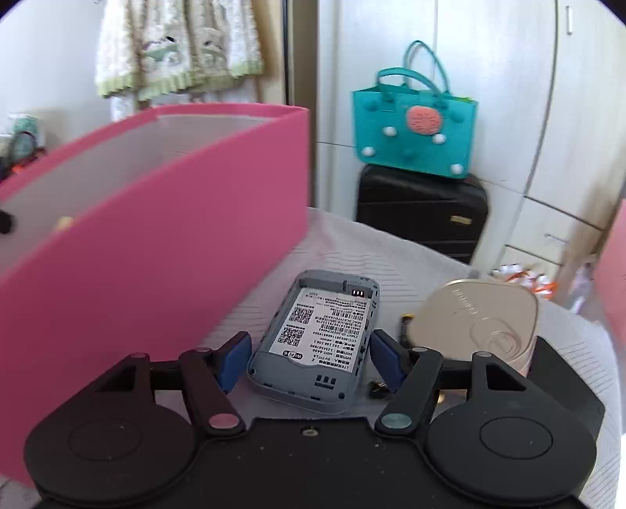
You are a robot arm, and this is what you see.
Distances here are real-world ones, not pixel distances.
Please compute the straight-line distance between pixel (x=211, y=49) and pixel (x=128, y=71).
0.302m
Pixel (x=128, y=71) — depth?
0.549m
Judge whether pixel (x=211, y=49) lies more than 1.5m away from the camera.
no
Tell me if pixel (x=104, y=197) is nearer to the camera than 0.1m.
no
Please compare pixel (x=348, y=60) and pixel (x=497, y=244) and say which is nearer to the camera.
pixel (x=348, y=60)
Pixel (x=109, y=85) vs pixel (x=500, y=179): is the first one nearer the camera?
yes
